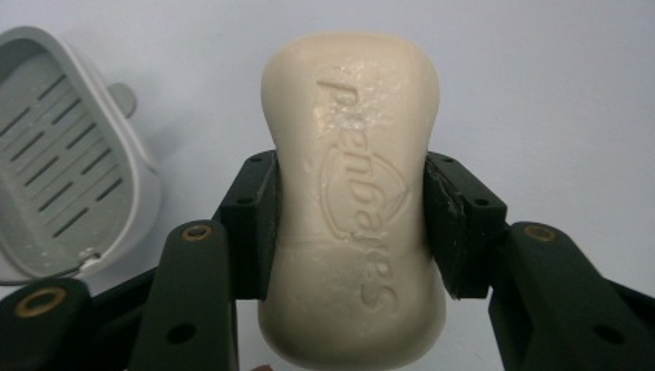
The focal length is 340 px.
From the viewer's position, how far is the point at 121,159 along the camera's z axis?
0.154 metres

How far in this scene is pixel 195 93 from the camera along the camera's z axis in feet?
0.684

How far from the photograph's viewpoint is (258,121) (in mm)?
206

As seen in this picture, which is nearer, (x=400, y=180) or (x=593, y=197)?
(x=400, y=180)

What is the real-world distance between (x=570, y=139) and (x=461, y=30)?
0.326 ft

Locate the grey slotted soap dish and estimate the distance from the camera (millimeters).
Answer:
[61,155], 166 millimeters

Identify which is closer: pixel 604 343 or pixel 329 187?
pixel 604 343

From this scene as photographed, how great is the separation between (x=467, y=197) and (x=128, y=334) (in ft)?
0.256

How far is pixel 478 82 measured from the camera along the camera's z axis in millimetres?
214

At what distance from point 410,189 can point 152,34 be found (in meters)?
0.206

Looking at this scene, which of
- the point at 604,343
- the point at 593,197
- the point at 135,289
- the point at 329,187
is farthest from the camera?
the point at 593,197

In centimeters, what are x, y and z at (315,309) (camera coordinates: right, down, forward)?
(-0.3, 3.3, 9.0)

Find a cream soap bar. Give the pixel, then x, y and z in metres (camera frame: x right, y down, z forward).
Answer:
(351, 209), at (0.006, 0.006, 0.092)

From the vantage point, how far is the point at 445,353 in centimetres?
18.6

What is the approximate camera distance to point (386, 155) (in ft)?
0.305

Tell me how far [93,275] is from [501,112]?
0.860ft

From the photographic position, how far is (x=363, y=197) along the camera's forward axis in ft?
0.302

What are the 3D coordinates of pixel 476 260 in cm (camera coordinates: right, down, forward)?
(3.5, 1.8, 7.9)

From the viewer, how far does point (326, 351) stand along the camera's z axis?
89 millimetres
